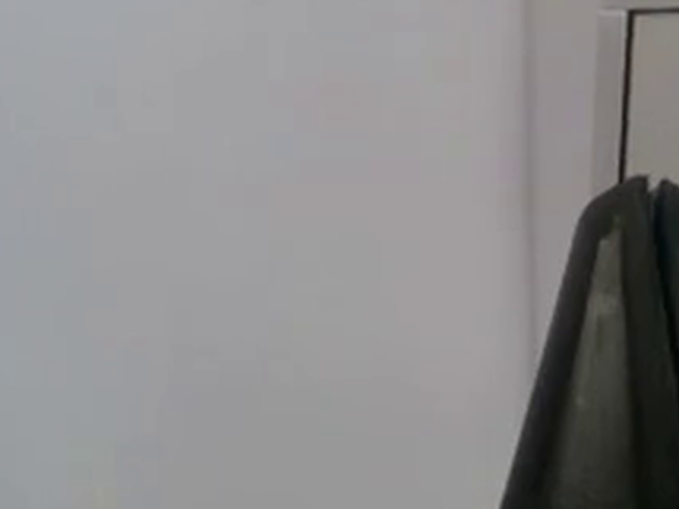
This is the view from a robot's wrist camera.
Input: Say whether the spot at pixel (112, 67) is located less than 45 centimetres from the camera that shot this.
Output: no
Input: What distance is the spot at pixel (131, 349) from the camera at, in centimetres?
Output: 80.8 centimetres
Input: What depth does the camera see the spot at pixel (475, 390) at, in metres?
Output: 0.816 metres
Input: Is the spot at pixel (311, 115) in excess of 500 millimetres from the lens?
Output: yes
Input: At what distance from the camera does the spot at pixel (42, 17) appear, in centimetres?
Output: 65.8 centimetres
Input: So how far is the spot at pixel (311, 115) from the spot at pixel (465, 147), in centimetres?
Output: 10.2 centimetres
